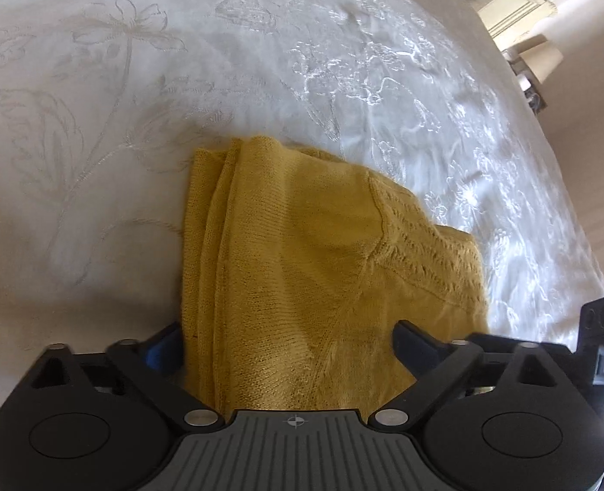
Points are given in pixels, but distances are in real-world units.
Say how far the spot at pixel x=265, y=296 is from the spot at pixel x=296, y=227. 0.043 meters
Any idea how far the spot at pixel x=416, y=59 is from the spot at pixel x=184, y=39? 0.332 meters
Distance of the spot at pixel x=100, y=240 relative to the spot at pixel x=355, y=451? 0.107 meters
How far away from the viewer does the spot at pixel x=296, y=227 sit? 0.147 meters
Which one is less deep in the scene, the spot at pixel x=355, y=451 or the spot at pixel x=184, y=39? the spot at pixel x=355, y=451
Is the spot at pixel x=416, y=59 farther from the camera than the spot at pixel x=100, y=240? yep
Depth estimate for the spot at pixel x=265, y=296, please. 0.114 meters
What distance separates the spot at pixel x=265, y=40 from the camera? 0.191 meters
